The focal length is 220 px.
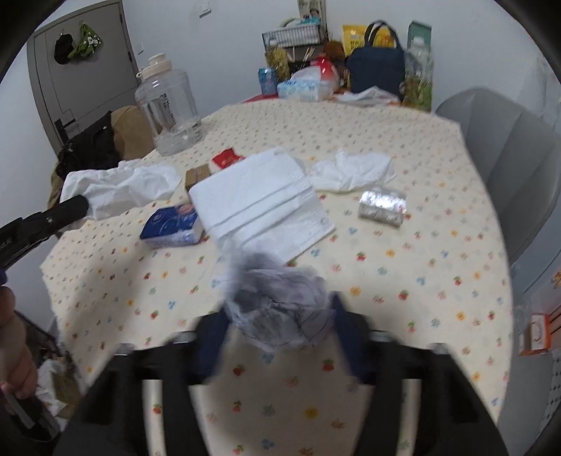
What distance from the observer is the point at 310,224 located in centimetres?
17.9

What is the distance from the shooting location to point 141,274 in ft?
0.60

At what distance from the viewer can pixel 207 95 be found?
42.45 inches

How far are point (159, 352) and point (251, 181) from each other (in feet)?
0.45

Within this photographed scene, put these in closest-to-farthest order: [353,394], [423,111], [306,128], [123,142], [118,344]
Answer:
[353,394], [118,344], [306,128], [423,111], [123,142]

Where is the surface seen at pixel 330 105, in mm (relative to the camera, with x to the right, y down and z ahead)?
(127, -345, 462)

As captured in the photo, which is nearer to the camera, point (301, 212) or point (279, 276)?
point (279, 276)

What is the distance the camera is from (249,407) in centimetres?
10.2

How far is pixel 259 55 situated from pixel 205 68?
1.245ft

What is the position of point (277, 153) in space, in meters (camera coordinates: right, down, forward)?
(-0.003, -0.076, 0.178)

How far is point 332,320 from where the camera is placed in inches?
4.02

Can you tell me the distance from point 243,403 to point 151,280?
139 millimetres

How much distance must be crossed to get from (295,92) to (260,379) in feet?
2.06

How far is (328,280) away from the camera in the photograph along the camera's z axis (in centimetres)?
15.5

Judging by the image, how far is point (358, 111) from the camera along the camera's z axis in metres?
0.42

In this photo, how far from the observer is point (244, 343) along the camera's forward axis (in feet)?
0.43

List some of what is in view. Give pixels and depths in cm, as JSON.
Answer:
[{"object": "blue tissue pack", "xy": [172, 226], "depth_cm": 19.3}, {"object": "red wrapper", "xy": [226, 160], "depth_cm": 27.3}, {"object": "foil blister pack", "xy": [382, 205], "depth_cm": 17.4}, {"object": "white face mask", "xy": [259, 203], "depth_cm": 16.6}, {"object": "small brown box", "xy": [196, 175], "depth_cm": 23.9}]

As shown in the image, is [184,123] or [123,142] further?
[123,142]
